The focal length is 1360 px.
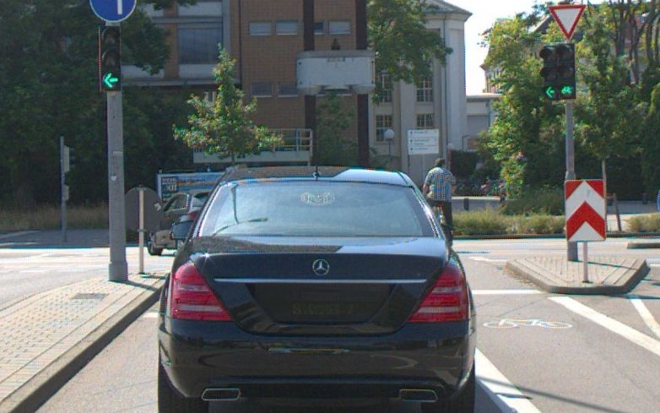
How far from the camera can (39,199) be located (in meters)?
68.2

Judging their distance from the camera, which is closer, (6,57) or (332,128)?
(6,57)

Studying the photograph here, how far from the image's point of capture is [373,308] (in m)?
7.09

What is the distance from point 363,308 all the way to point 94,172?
57726 mm

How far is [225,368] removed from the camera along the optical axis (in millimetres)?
6971

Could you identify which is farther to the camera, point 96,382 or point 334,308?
point 96,382

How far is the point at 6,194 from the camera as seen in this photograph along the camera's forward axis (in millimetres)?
66619

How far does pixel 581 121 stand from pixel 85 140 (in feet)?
73.2

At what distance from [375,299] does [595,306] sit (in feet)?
29.2

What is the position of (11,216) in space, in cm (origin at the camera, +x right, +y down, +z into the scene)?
(-1317, 40, 5634)

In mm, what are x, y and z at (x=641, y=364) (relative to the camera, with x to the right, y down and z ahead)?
(2473, 1194, 10880)

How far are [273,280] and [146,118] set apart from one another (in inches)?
2031

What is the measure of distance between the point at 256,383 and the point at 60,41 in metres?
63.0

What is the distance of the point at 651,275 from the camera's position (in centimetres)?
1947

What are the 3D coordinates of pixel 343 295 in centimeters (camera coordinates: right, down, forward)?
(7, 43, 701)

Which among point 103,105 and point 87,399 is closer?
point 87,399

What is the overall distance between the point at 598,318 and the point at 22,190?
1936 inches

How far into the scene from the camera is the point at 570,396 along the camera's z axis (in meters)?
9.41

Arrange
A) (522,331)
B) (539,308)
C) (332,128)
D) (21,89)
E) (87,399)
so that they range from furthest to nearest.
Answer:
(332,128)
(21,89)
(539,308)
(522,331)
(87,399)

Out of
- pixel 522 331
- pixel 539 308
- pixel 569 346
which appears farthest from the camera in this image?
pixel 539 308

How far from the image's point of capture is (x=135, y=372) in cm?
1029

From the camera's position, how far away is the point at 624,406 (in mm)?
8947

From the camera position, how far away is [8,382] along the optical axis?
9.04m
